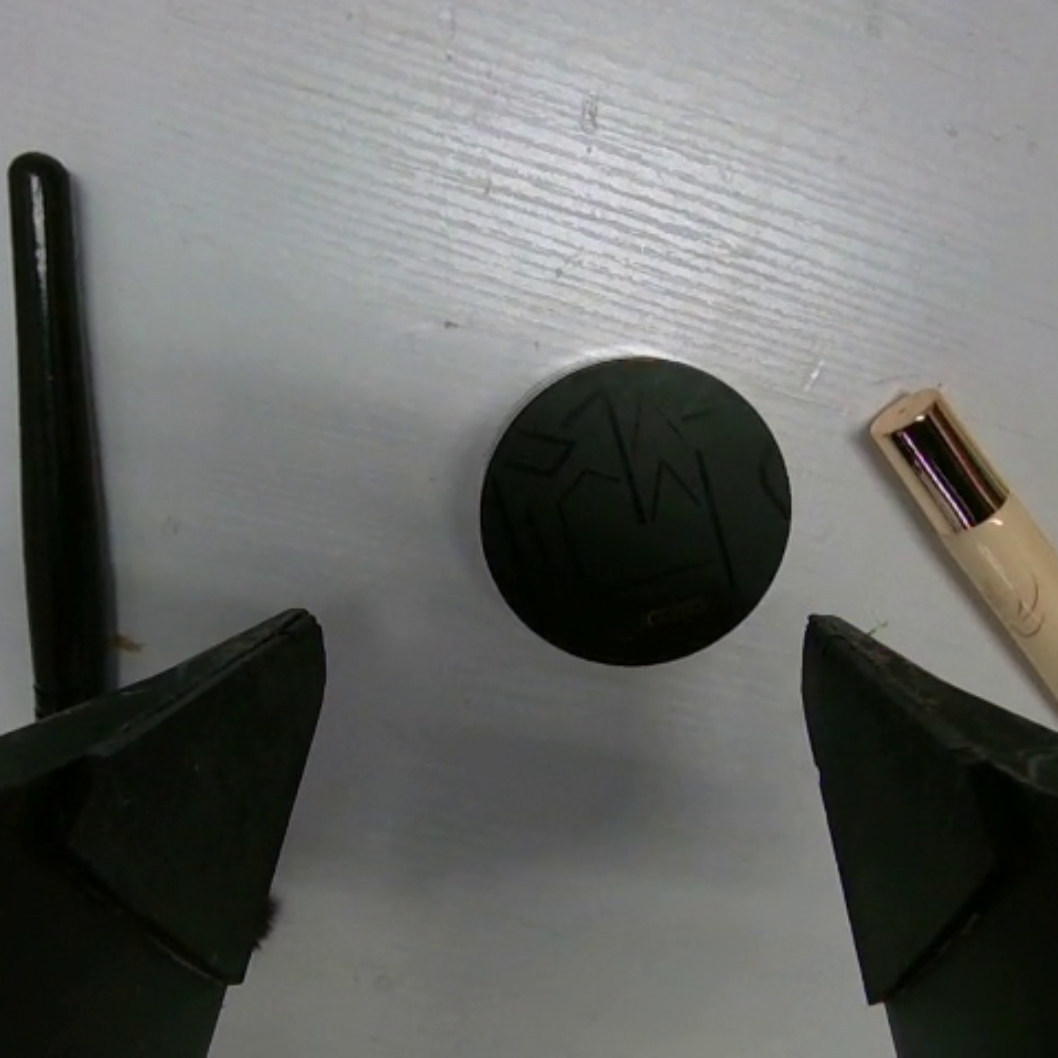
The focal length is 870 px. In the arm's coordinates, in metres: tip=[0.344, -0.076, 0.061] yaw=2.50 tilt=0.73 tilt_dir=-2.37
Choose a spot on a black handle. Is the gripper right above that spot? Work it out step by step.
Black handle: pixel (49, 417)
Spot straight below the gripper: (547, 602)
Gap right in the picture ≈ -0.098 m
Gap up in the picture ≈ 0.036 m
Picture right, in the arm's axes = (cos(yaw), sin(yaw)) = (cos(2.50), sin(2.50)) = (-0.801, 0.598)
Picture up, in the arm's axes = (-sin(yaw), cos(yaw)) = (-0.598, -0.801)
Move = gap right * picture right + gap up * picture up = -0.098 * (-0.801, 0.598) + 0.036 * (-0.598, -0.801) = (0.057, -0.087) m
Goal = tip + move = (0.344, -0.076) + (0.057, -0.087) = (0.401, -0.163) m
Distance to move = sqrt(0.057^2 + (-0.087)^2) = 0.104 m
Lined up (within 0.02 m)? 0.104 >= 0.02, so no
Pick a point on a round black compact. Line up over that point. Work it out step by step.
Round black compact: pixel (638, 508)
Spot straight below the gripper: (547, 602)
Gap right in the picture ≈ 0.018 m
Gap up in the picture ≈ 0.019 m
Picture right, in the arm's axes = (cos(yaw), sin(yaw)) = (cos(2.50), sin(2.50)) = (-0.801, 0.598)
Picture up, in the arm's axes = (-sin(yaw), cos(yaw)) = (-0.598, -0.801)
Move = gap right * picture right + gap up * picture up = 0.018 * (-0.801, 0.598) + 0.019 * (-0.598, -0.801) = (-0.026, -0.004) m
Goal = tip + move = (0.344, -0.076) + (-0.026, -0.004) = (0.318, -0.080) m
Distance to move = sqrt((-0.026)^2 + (-0.004)^2) = 0.026 m
Lined up already (within 0.02 m)? 0.026 >= 0.02, so no
